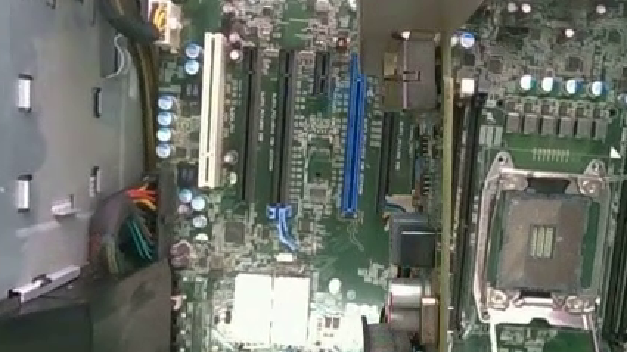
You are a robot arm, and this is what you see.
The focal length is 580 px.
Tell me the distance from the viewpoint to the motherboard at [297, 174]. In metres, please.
about 0.339 metres
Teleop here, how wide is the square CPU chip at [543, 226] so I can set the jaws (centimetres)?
about 5.0 centimetres
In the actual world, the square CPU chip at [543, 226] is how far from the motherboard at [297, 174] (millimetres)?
about 148 millimetres
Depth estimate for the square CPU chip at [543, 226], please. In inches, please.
about 13.5 inches
